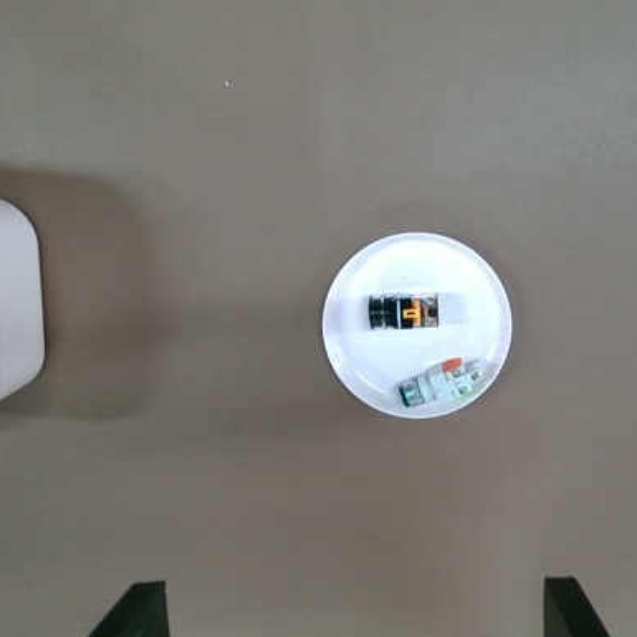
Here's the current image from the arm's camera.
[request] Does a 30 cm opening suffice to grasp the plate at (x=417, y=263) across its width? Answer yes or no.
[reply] Yes
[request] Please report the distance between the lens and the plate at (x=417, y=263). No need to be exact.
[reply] 62 cm
